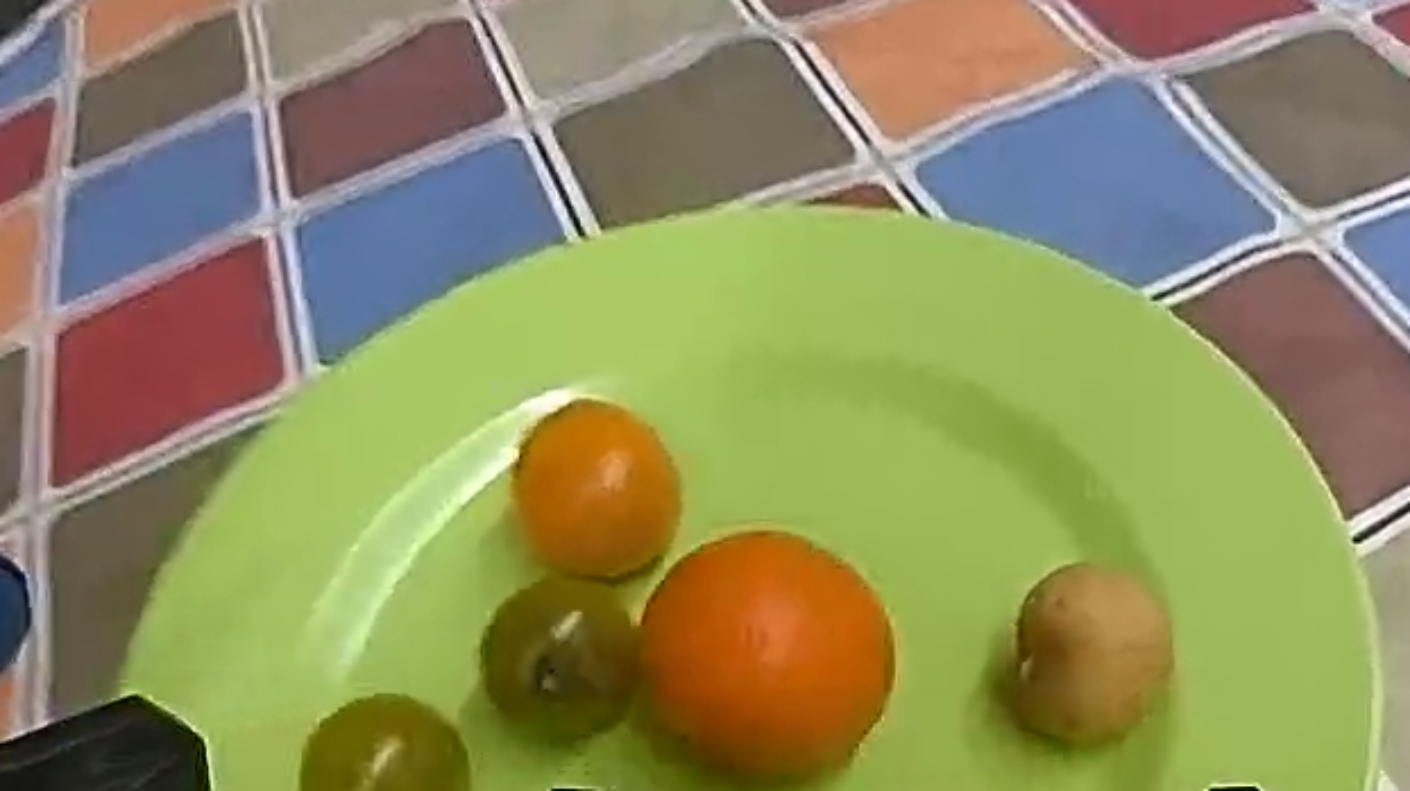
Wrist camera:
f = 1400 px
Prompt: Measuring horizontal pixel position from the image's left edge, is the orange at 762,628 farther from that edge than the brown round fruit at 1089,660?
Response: no

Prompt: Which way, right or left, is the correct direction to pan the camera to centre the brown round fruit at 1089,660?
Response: right

